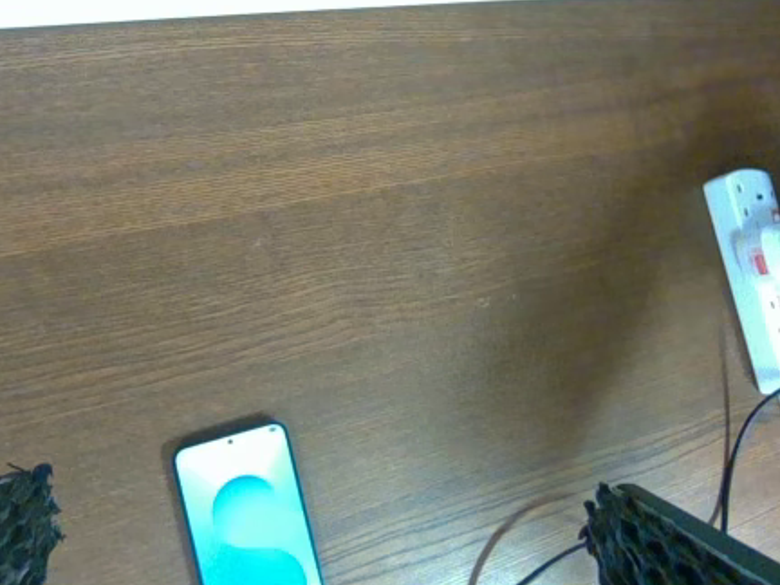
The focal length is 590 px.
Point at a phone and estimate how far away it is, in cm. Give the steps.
Location: (253, 546)
Endpoints: (194, 548), (306, 522)
Span in the image = sqrt((306 - 194)^2 + (548 - 522)^2) = 115 px
Physical span: about 7.3 cm
Distance = focal length * physical span / span in the image = 590 * 7.3 / 115 = 37.5 cm
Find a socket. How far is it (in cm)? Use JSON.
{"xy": [771, 307], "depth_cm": 52.4}
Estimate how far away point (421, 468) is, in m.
0.425
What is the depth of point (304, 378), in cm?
40.9
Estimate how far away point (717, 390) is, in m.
0.522
